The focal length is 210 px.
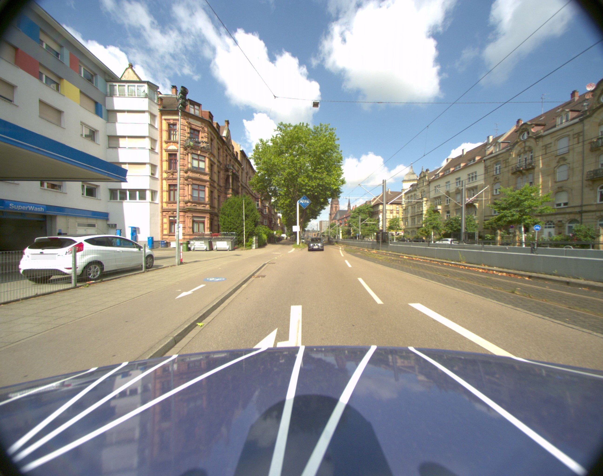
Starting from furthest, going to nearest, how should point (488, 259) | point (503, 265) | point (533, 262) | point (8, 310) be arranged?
point (488, 259) > point (503, 265) > point (533, 262) > point (8, 310)

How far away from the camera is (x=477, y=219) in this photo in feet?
124

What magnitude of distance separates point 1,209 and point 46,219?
3333 millimetres

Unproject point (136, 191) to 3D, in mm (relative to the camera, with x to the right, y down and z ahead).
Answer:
(-17947, -5265, 22836)

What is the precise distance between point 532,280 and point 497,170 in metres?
45.6

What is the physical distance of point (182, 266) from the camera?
10.2 m

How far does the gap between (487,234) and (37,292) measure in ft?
147

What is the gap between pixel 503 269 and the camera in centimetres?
862

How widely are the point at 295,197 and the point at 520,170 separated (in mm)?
36034

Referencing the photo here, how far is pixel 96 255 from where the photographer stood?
6623mm

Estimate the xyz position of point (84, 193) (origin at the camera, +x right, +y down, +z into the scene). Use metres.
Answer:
(-21.06, -4.47, 20.41)

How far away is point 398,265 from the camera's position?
11.4m

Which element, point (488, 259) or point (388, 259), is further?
point (388, 259)

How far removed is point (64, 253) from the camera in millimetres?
5967

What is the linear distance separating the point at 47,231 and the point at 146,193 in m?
11.6

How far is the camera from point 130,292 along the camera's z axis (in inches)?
229

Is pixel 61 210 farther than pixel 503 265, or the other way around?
pixel 61 210

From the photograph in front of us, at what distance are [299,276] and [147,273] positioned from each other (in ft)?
19.8

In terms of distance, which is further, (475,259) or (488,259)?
(475,259)

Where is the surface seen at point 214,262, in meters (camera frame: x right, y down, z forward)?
(-5.19, 1.34, 12.51)

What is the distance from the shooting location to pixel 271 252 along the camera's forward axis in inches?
883

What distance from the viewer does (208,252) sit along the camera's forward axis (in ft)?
66.1

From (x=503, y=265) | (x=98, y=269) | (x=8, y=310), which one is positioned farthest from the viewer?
(x=503, y=265)
